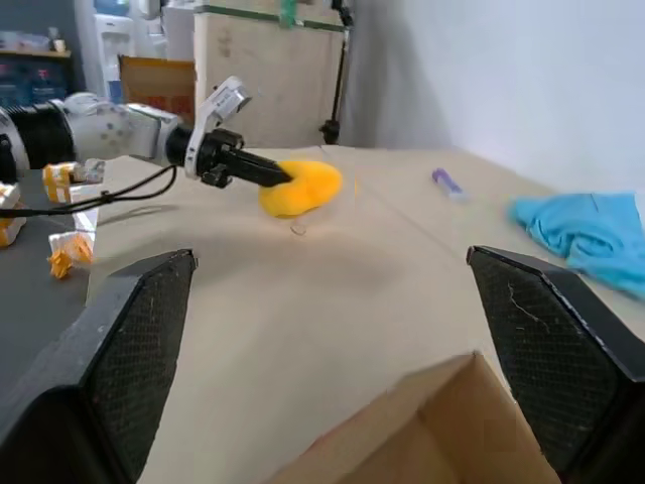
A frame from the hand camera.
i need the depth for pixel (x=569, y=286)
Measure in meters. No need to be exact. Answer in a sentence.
Seen from the camera, pixel (x=569, y=286) lies at a depth of 0.07 meters.

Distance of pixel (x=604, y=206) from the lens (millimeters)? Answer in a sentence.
The distance from the camera to pixel (x=604, y=206) is 534 millimeters.

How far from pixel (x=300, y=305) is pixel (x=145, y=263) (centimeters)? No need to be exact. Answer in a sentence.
A straight line from pixel (x=145, y=263) to pixel (x=300, y=305) would be 29 centimeters long.

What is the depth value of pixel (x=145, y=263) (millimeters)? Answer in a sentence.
From the viewpoint of this photo, pixel (x=145, y=263) is 83 millimeters away.

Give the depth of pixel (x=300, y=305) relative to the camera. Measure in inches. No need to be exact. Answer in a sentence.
The range from the camera to pixel (x=300, y=305) is 14 inches.

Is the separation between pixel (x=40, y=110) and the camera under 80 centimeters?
Yes

